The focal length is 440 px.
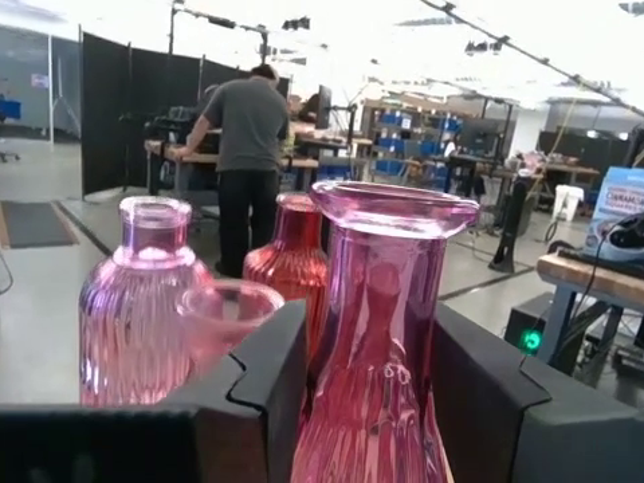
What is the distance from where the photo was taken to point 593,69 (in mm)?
4779

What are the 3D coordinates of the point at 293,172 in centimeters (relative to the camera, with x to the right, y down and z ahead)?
(-24.6, -59.4, 375.8)

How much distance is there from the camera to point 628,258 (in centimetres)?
131.2

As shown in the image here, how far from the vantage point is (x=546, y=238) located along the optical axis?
504.0cm

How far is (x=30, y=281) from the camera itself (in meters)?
2.626

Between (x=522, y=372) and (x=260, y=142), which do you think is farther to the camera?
(x=260, y=142)

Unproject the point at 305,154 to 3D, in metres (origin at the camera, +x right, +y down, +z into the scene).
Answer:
(-0.140, -0.731, 3.688)

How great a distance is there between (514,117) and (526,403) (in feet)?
19.670

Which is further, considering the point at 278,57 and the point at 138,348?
the point at 278,57

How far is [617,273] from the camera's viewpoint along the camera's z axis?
1312mm

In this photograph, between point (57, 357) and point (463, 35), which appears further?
point (463, 35)

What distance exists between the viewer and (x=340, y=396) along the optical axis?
93 millimetres

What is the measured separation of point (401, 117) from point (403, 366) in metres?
5.899

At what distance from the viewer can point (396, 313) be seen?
0.090 metres

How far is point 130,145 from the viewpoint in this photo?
4652 mm

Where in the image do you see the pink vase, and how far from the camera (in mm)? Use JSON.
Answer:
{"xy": [377, 334], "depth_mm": 91}

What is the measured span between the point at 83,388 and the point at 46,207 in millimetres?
4621

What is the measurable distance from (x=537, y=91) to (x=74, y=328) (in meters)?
5.381
